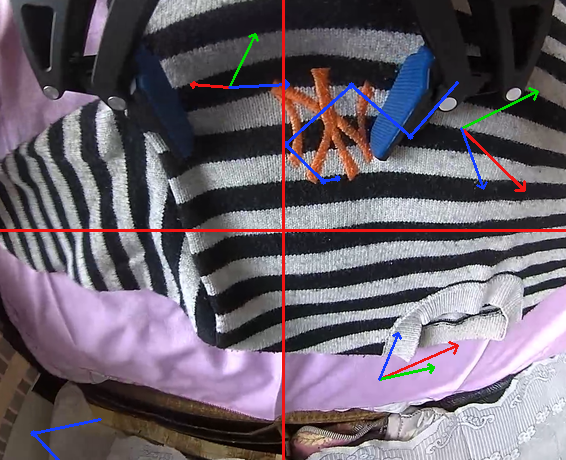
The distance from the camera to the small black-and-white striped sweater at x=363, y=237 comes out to 13.3cm.
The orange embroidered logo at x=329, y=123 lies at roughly 10.4cm from the camera.
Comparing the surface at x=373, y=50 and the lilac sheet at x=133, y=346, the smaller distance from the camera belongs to the surface at x=373, y=50.
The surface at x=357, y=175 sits 11.6cm from the camera.
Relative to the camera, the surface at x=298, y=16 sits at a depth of 7.5cm.
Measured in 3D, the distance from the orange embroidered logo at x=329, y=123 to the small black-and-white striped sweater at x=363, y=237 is 6.2cm.
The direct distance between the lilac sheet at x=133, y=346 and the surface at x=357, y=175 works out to 25.2cm.
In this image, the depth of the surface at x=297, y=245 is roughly 13.4cm.
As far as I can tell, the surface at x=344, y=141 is 10.8cm from the camera.
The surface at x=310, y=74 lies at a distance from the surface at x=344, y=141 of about 3.4cm.
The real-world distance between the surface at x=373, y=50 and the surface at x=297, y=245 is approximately 10.1cm.
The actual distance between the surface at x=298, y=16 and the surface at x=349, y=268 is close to 12.9cm.
